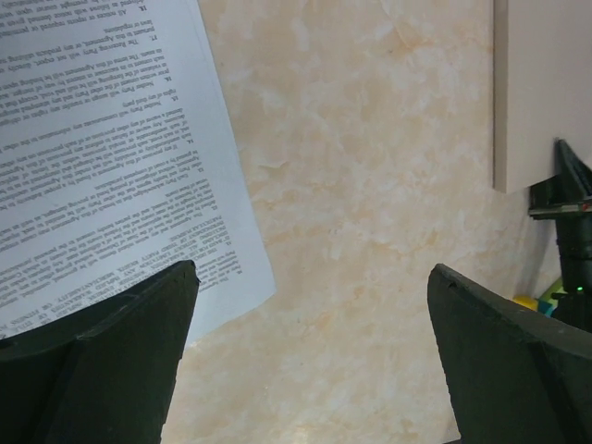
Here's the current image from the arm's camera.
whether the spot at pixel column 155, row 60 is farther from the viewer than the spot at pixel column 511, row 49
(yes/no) no
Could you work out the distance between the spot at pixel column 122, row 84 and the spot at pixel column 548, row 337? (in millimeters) ~262 mm
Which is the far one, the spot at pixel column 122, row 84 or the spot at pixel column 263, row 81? the spot at pixel column 263, row 81
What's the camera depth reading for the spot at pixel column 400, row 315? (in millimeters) ~442 mm
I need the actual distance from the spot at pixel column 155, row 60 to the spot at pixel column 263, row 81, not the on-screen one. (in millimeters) ~79 mm
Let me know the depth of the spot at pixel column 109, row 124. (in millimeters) ~256 mm
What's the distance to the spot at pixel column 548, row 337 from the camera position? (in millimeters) ~79 mm
